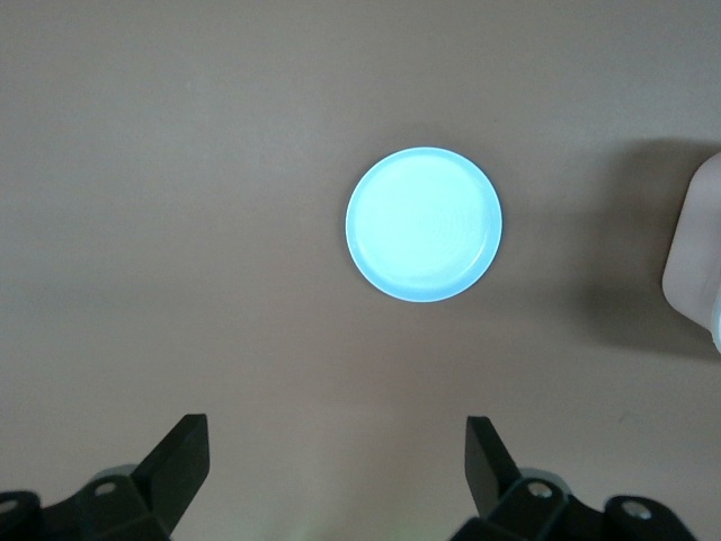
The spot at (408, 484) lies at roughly sixty-three centimetres from the camera.
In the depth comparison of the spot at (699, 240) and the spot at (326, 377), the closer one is the spot at (699, 240).
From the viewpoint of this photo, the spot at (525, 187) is fifty-two centimetres away.
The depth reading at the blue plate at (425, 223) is fifty-three centimetres.
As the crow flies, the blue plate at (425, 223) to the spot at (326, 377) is twenty-five centimetres.
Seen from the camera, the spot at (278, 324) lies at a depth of fifty-nine centimetres.
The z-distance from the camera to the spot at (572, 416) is fifty-eight centimetres.
